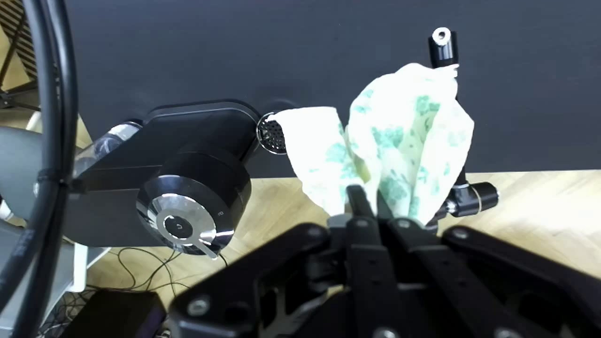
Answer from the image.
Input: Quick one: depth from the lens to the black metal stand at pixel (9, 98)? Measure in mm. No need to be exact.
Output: 1292
